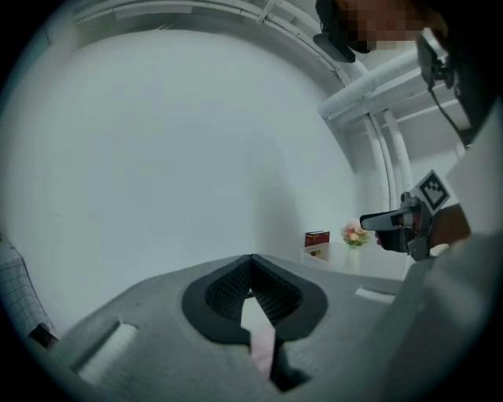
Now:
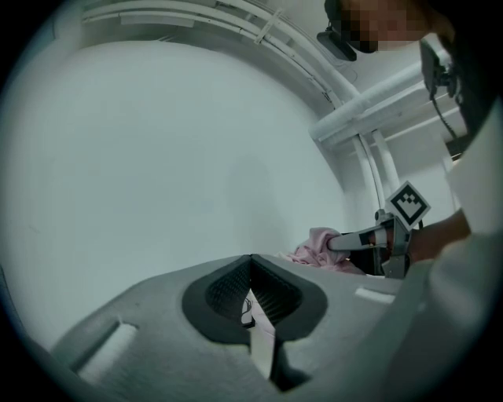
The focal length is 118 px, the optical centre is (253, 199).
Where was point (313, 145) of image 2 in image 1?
[322, 124]
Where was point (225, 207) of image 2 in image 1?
[232, 179]
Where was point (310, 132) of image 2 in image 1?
[319, 110]
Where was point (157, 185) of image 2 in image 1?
[168, 160]
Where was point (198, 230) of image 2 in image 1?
[206, 200]
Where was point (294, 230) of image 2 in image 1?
[301, 205]
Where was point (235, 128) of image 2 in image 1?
[240, 105]
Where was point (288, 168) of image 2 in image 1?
[295, 144]
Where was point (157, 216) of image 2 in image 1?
[168, 187]
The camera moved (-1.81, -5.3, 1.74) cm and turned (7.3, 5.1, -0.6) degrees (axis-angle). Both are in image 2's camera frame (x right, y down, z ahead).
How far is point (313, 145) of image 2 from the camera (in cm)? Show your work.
Match in image 1: (322, 124)
Lens distortion: too large to triangulate
Estimated depth ≈ 97.7 cm
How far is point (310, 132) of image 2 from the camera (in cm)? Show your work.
Match in image 1: (319, 110)
Lens distortion: too large to triangulate
Estimated depth ≈ 98.4 cm
